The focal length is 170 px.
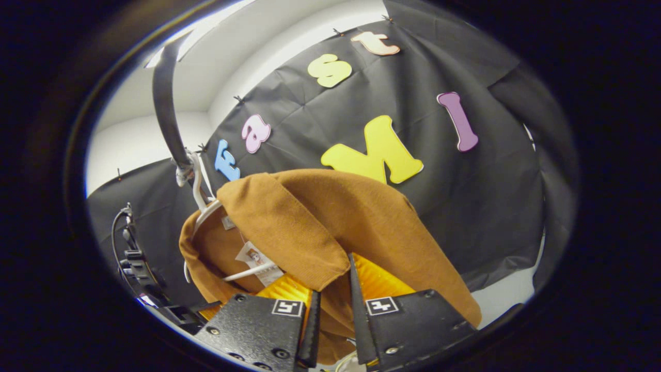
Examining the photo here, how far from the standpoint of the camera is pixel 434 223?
58.8 centimetres

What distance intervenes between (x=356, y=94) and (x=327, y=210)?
67.0 centimetres

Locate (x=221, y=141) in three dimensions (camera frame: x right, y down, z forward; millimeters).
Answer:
(-748, -376, 898)

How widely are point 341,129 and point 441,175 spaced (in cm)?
45.7

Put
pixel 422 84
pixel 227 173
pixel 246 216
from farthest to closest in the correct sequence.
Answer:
pixel 227 173, pixel 422 84, pixel 246 216

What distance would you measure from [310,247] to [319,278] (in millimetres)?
25

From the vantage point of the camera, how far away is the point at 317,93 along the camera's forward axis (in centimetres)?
64.5

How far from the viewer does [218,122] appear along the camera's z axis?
1.479 m

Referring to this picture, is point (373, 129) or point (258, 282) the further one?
point (373, 129)

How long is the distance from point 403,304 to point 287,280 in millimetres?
74

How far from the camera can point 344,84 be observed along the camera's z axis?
1.951 feet

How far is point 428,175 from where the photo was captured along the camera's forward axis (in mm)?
560

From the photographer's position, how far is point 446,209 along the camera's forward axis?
0.558 metres

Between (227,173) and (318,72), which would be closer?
(318,72)

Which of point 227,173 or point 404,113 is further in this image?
point 227,173

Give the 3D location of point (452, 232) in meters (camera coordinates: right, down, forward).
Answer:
(0.530, 0.213, 0.563)

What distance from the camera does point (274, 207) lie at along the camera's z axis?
0.365 feet

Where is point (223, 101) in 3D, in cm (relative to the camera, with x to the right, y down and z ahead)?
(-127.6, -119.9, 137.4)

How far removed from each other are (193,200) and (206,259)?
975mm

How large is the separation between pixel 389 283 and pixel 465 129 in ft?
2.342

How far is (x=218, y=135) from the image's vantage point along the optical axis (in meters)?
0.911

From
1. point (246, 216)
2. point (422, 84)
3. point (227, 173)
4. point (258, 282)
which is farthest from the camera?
point (227, 173)

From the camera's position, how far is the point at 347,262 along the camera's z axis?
11.0cm
